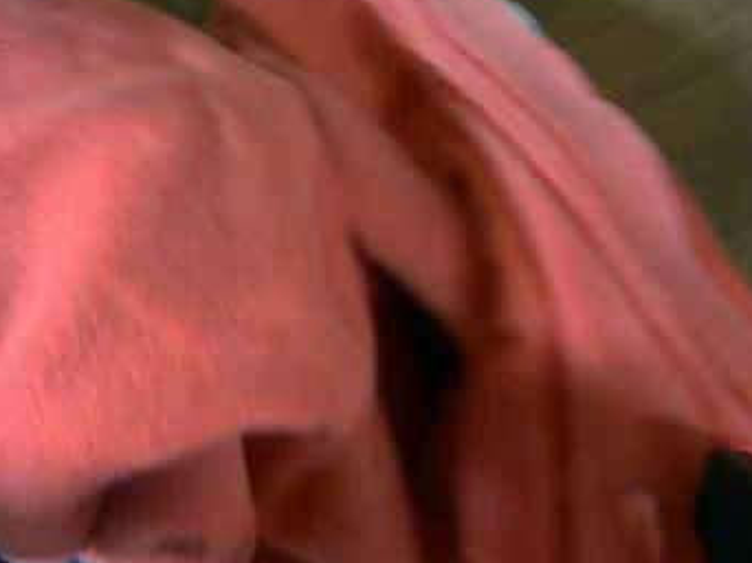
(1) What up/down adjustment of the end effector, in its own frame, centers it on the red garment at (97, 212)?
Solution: Up 1.3 inches.
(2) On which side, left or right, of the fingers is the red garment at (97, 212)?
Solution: Left.
